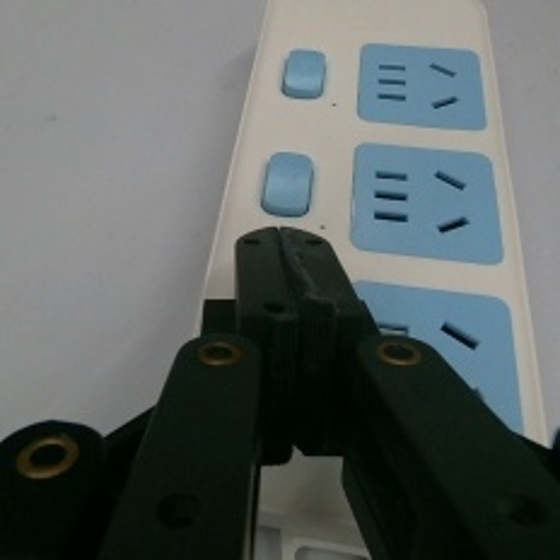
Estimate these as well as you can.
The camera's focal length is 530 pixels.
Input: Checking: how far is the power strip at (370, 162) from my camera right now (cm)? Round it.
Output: 13cm
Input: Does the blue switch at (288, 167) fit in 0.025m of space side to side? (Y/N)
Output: Y
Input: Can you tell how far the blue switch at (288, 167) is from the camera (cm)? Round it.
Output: 13cm
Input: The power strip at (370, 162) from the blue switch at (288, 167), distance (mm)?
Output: 22mm
